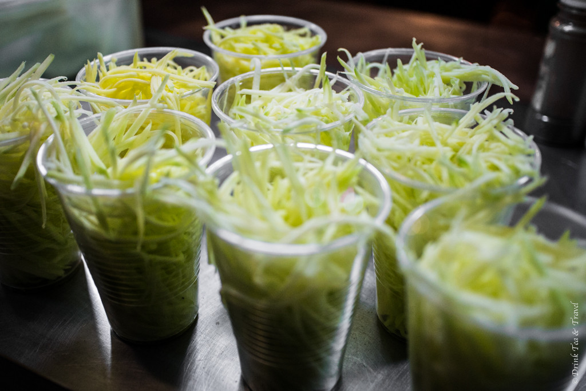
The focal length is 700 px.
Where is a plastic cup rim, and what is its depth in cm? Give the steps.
Pixel: (302, 248)
Edges: (208, 228), (390, 192)
Apparent span = √((390 − 208)² + (228 − 192)²) = 186 px
Real span ≈ 8.8 cm
Depth = focal length × real span / apparent span = 700 × 8.8 / 186 = 33.1 cm
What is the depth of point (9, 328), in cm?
47.3
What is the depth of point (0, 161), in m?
0.439
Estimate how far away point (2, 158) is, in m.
0.438
